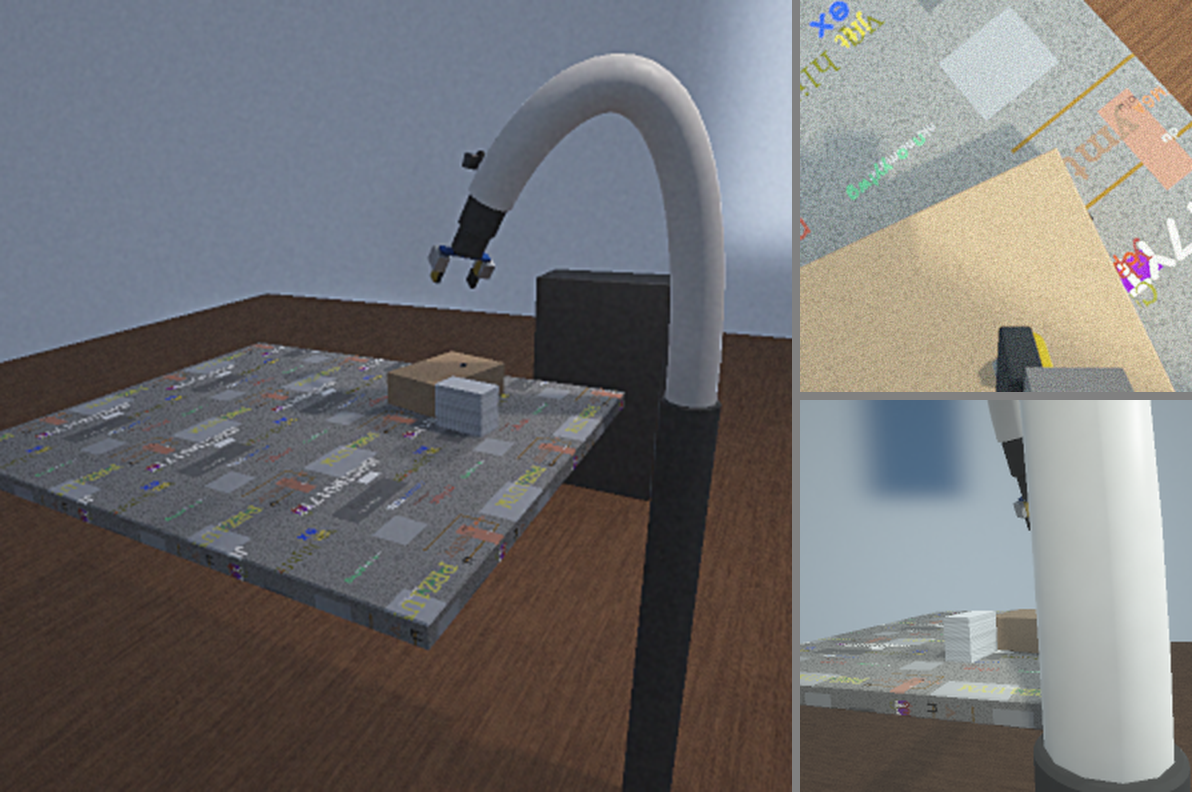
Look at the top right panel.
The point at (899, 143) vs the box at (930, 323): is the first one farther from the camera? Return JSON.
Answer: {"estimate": true}
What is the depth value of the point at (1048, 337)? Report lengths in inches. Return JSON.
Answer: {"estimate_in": 12.3}
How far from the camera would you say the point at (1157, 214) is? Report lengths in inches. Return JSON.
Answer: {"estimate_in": 14.6}
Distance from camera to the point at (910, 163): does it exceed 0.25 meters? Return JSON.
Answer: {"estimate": true}
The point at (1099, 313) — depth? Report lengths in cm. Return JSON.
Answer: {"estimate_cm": 31.1}
